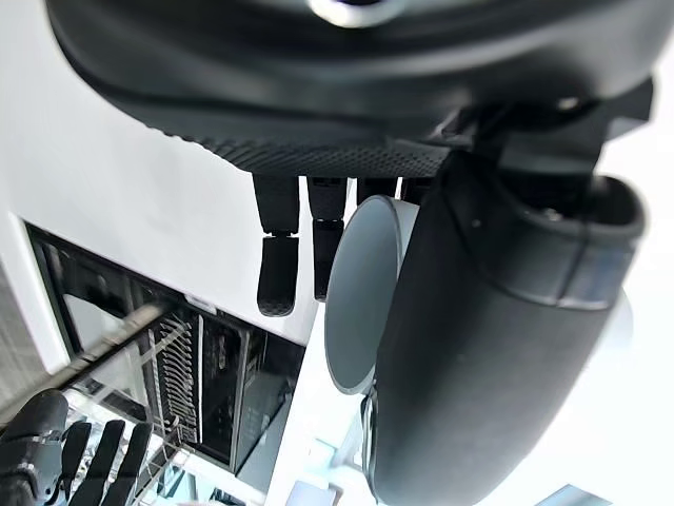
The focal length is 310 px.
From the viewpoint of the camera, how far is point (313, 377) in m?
0.491

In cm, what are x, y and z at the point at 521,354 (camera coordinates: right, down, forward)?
(2.7, 1.4, 5.0)

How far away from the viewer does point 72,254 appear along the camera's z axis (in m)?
0.591

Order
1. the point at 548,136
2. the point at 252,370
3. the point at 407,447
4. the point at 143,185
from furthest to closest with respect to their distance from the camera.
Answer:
the point at 252,370 > the point at 143,185 > the point at 407,447 > the point at 548,136

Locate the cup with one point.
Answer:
(364, 296)

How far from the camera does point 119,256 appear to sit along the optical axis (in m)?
0.545

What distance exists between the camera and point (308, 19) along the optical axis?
0.037 meters

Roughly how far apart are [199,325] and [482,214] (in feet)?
2.059

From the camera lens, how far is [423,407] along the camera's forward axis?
60mm

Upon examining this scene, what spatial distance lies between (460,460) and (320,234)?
0.119 metres

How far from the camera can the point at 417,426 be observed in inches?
2.47

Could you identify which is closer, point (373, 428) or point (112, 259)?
point (373, 428)

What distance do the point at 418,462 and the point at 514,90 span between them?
0.231ft

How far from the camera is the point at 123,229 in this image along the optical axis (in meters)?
0.506

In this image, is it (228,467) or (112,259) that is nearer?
(112,259)

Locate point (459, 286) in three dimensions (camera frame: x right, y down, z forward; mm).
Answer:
(17, 3, 49)

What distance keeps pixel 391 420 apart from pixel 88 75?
8.3cm

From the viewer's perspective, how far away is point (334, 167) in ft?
0.321
